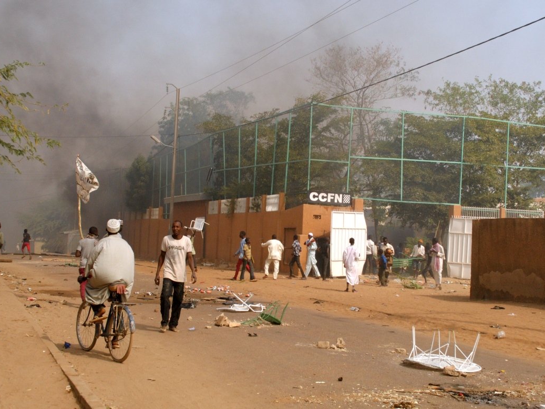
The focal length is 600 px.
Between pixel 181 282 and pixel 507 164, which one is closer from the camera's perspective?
pixel 181 282

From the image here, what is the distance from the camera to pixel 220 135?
105 feet

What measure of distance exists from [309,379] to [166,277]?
3.35 m

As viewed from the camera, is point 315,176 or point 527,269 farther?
point 315,176

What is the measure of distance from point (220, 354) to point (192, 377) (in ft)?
4.18

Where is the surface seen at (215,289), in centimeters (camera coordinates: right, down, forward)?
(-153, 228, 1610)

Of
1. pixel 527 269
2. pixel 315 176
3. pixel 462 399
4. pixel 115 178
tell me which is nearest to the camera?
pixel 462 399

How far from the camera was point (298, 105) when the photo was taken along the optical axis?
119ft

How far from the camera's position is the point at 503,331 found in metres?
9.60

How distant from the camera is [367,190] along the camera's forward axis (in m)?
25.2

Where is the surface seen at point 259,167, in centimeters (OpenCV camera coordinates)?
(-61, -169, 2768)

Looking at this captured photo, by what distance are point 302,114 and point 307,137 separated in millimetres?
1155

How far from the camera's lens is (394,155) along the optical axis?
999 inches

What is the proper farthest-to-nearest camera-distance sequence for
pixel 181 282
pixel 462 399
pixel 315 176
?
pixel 315 176 → pixel 181 282 → pixel 462 399

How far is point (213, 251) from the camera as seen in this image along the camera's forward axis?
31.6 m

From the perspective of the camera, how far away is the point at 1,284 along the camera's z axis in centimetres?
1561

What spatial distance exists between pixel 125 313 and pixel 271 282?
13.7 meters

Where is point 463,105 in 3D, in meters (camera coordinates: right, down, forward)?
(12.66, -6.52, 39.88)

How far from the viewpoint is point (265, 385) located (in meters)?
5.80

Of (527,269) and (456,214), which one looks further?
(456,214)

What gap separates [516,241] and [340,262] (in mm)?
9935

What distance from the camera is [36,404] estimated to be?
501 cm

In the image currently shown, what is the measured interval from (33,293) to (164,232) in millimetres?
26225
